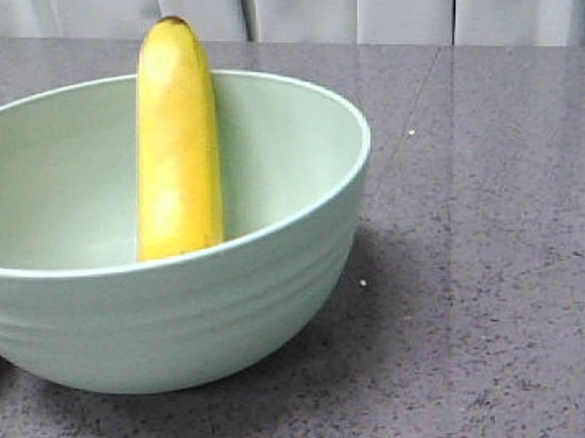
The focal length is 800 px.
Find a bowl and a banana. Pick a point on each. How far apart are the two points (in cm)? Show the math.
Bowl: pixel (12, 210), depth ≈ 39.6 cm
Banana: pixel (179, 177), depth ≈ 37.9 cm
Offset across the image ≈ 8.6 cm
Depth offset = 39.6 - 37.9 = 1.7 cm
Straight-line distance = √(offset across the image² + depth offset²) = √(8.6² + 1.7²) = 8.8 cm
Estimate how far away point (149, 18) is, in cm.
80.3
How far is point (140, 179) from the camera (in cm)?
38.8
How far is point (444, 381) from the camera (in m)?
0.357
